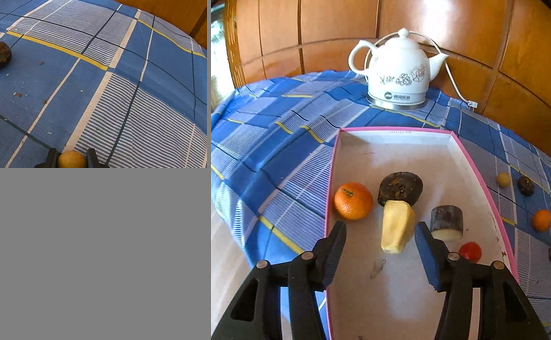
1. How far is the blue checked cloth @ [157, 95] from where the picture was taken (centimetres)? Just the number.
17.1
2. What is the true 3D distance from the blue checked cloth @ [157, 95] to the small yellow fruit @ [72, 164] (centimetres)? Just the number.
12.6
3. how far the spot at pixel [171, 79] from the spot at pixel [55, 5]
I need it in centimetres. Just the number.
24.5
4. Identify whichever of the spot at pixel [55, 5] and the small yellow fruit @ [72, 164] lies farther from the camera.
spot at pixel [55, 5]
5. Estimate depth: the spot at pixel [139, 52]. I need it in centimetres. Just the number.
20.8
